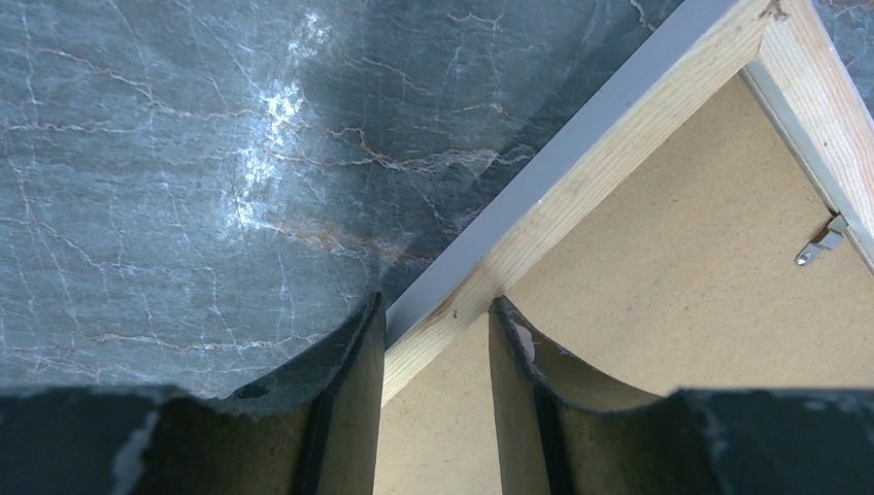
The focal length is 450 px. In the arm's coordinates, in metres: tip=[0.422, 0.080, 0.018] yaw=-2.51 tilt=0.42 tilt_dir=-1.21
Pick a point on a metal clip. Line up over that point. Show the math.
Metal clip: at (830, 236)
Where the gripper would land: (438, 304)
Error right in the picture ≈ 0.136 m
Error up in the picture ≈ 0.018 m
Picture right, in the arm's axes = (cos(yaw), sin(yaw)) = (cos(-2.51), sin(-2.51)) = (-0.807, -0.590)
Picture up, in the arm's axes = (-sin(yaw), cos(yaw)) = (0.590, -0.807)
Move = error right × picture right + error up × picture up = 0.136 × (-0.807, -0.590) + 0.018 × (0.590, -0.807) = (-0.099, -0.095) m
Target = tip + move = (0.422, 0.080) + (-0.099, -0.095) = (0.323, -0.015) m
Length of the move = √((-0.099)² + (-0.095)²) = 0.137 m
Lined up before moving (within 0.02 m)? 0.137 ≥ 0.02, so no
